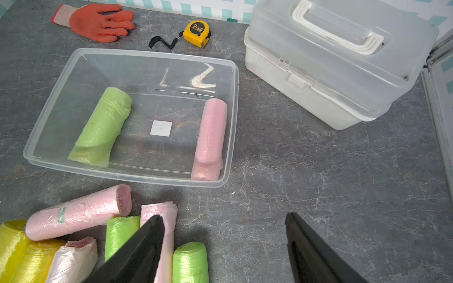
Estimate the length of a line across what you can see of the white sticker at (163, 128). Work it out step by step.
True size ≈ 4.1 cm
Opposite edges: (151, 127), (170, 129)
Size in the image = √((170 - 151)² + (129 - 127)²) = 19 px
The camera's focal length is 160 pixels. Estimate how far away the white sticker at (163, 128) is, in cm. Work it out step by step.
Distance = focal length × true size / size in the image = 160 × 4.1 / 19 = 34.5 cm
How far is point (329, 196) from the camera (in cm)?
28.9
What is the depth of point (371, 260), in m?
0.258
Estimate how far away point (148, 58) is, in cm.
28.5
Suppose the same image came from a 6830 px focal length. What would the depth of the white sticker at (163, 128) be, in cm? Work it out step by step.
Distance = focal length × true size / size in the image = 6830 × 4.1 / 19 = 1473.8 cm
